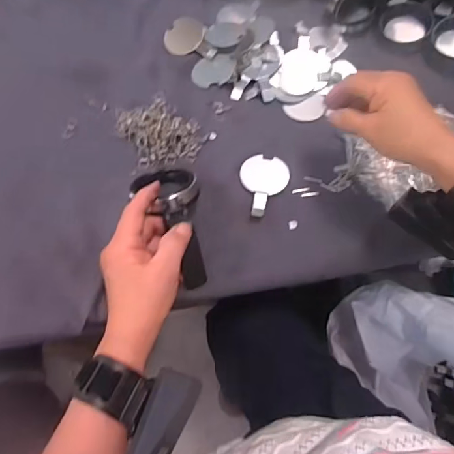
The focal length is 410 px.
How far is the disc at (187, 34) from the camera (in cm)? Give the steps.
Endpoints: (163, 36), (204, 36)
True size ~ 5.6 cm
Apparent size = 204 - 163 = 41 px
Distance = focal length * true size / apparent size = 410 * 5.6 / 41 = 56.0 cm
